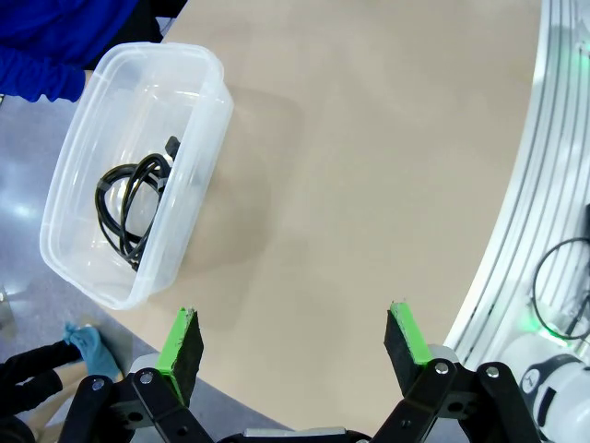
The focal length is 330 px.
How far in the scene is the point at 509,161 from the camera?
1.234 feet

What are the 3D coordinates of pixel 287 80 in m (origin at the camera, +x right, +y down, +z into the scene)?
(-0.009, -0.208, 0.444)

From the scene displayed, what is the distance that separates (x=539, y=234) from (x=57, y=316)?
2.250 m

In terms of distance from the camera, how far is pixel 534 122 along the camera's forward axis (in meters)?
0.499

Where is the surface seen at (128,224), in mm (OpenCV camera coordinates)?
(-252, -4, 467)

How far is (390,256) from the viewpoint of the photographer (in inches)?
15.83

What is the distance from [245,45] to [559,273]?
67.1cm

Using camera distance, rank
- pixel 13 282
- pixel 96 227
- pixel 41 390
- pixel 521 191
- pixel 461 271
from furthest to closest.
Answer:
pixel 13 282, pixel 41 390, pixel 521 191, pixel 96 227, pixel 461 271

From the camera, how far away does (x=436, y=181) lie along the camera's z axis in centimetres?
39.6

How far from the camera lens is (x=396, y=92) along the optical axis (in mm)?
412

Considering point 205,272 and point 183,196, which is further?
point 205,272

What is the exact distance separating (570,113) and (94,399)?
0.791 meters

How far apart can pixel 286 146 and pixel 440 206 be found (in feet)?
0.708

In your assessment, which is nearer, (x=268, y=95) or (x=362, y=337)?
(x=362, y=337)

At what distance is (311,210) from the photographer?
16.75 inches

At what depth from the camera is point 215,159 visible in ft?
1.468

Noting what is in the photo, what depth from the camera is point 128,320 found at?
18.59 inches

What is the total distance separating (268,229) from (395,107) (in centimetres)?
23.5

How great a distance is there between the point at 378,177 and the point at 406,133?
71mm

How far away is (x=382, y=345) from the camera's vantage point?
396 millimetres

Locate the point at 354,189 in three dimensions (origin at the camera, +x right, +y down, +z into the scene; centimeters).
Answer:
(7.7, -4.8, 41.6)

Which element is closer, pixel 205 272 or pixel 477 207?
pixel 477 207

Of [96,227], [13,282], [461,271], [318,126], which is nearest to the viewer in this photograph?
[461,271]
